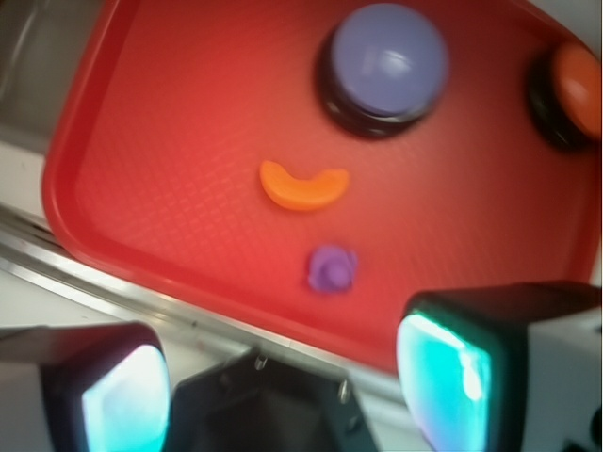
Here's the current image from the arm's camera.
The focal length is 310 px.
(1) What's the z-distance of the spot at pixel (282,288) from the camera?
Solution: Looks like 22.1 cm.
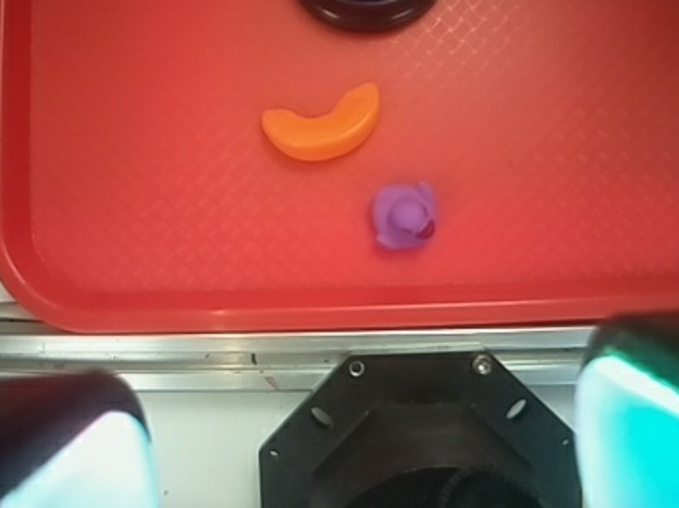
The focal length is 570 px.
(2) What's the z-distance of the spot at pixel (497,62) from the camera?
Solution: Looks like 28.2 cm.
